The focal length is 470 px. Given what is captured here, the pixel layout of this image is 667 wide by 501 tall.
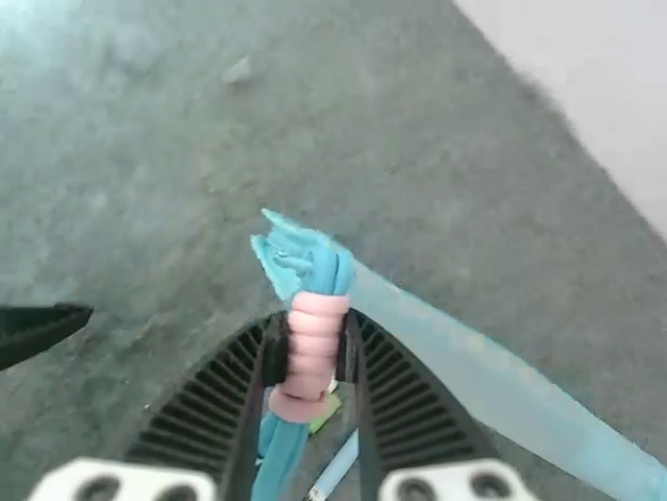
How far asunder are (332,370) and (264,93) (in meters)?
0.252

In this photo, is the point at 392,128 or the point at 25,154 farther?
the point at 392,128

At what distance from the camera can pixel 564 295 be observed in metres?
0.351

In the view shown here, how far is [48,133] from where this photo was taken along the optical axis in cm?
29.3

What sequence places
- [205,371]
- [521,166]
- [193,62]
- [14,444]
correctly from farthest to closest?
1. [521,166]
2. [193,62]
3. [14,444]
4. [205,371]

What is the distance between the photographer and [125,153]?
0.301m

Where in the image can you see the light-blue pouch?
[469, 376]

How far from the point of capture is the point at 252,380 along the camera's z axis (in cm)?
10.3

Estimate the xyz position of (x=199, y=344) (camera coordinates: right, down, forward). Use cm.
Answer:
(-8.8, 5.7, 28.7)

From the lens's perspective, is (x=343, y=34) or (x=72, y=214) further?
(x=343, y=34)

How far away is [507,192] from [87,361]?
0.306 meters

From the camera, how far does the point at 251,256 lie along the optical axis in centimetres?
30.5

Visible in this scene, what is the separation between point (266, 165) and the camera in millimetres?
320

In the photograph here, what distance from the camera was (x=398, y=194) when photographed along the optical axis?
339 mm

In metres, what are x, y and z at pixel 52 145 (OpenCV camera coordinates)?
(-0.181, -0.065, 0.292)

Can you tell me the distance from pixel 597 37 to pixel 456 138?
4.58 inches

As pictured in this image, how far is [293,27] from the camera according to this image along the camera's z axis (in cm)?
34.8
